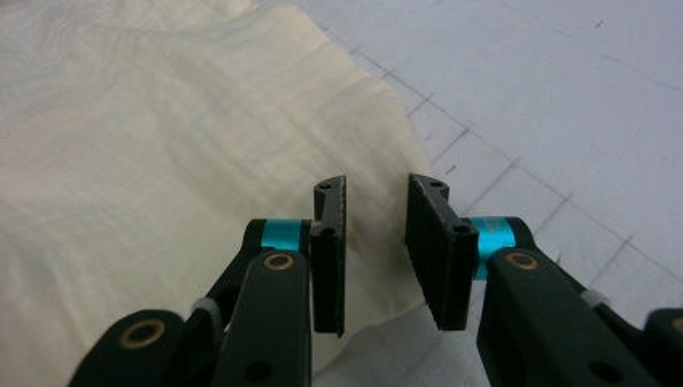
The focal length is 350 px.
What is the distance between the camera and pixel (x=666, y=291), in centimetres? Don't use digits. ten centimetres
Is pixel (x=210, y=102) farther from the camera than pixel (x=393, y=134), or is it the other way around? pixel (x=210, y=102)
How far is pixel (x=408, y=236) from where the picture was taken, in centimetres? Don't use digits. ten centimetres
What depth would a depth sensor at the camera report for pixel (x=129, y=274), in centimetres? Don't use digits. twelve centimetres
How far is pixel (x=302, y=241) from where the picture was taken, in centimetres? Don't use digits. eight centimetres
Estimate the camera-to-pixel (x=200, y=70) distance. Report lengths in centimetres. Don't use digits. fifteen centimetres
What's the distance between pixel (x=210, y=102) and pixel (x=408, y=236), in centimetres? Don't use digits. ten centimetres
